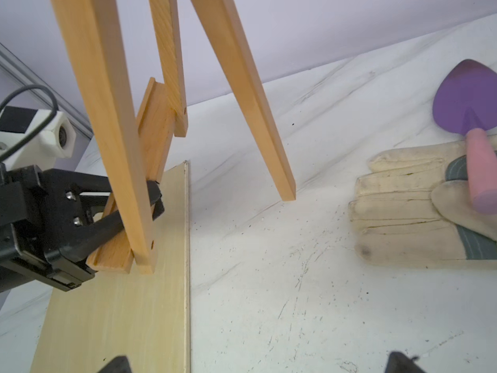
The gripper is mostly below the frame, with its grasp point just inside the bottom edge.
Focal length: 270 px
Are my finger tips less than 60 cm off from the purple trowel? Answer yes or no.
yes
Are my finger tips less than 54 cm off from the soiled glove? Answer yes or no.
yes
Are my finger tips less than 20 cm off from the easel? Answer yes or no.
yes
